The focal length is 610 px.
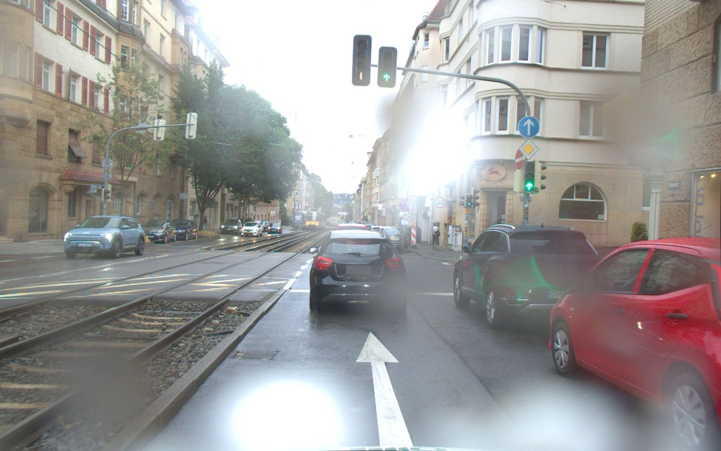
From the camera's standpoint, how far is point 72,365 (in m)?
6.97

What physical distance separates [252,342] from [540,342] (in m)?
3.88

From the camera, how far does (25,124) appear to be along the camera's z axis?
1171 inches

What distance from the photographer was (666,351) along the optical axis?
451 cm

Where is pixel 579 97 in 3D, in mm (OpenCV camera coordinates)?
(10277, -5721, 29190)

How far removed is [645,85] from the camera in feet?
46.8

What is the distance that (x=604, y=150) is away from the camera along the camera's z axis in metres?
29.4

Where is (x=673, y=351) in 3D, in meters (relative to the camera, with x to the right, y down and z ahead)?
(2.26, 0.91, 4.46)

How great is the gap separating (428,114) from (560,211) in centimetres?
2013

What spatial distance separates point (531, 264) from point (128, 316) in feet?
21.8

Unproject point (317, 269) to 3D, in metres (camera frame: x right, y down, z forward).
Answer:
(-0.83, 0.77, 10.33)

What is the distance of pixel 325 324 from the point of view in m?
9.99

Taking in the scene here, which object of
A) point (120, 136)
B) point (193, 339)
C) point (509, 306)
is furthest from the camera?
point (120, 136)

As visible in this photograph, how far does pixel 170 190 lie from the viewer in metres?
55.5

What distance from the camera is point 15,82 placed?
94.2ft

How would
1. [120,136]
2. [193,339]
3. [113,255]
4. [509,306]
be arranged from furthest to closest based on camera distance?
1. [120,136]
2. [113,255]
3. [509,306]
4. [193,339]

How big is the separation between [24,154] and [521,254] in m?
28.9

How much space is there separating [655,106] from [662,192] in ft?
6.37

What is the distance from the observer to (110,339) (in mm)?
8376

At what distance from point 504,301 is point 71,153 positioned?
110 feet

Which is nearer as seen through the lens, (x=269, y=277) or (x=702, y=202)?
(x=702, y=202)

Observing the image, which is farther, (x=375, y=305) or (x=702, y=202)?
(x=702, y=202)

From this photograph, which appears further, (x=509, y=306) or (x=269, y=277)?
(x=269, y=277)
